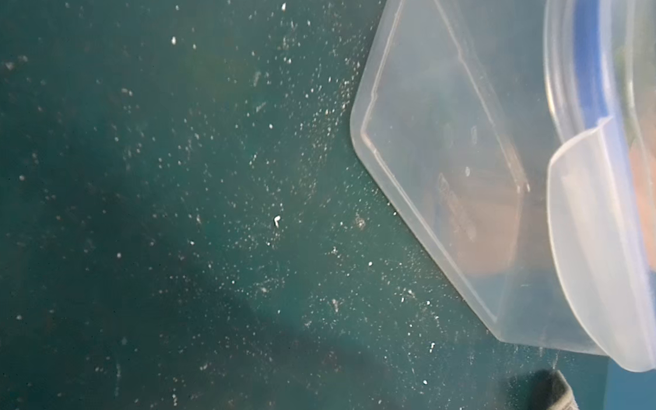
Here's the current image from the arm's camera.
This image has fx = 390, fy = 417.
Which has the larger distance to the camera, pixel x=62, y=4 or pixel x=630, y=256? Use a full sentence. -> In this photo, of pixel x=62, y=4 and pixel x=630, y=256, the more distant one is pixel x=630, y=256.
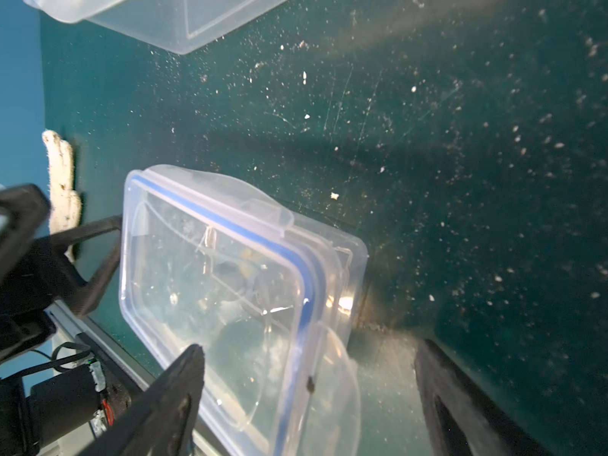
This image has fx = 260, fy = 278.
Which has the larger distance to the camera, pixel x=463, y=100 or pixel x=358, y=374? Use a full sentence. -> In this photo, of pixel x=463, y=100 and pixel x=358, y=374, the more distant one is pixel x=358, y=374.
